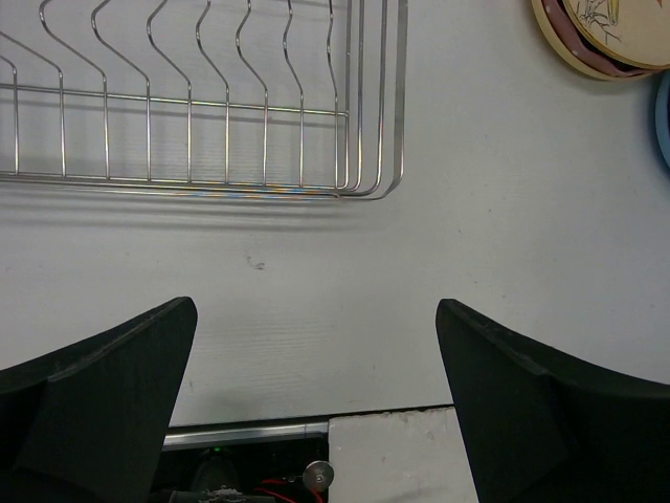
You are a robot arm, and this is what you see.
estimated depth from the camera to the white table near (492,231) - 16.0 in
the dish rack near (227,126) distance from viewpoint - 13.5 in
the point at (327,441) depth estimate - 15.0 in
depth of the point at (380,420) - 15.3 in
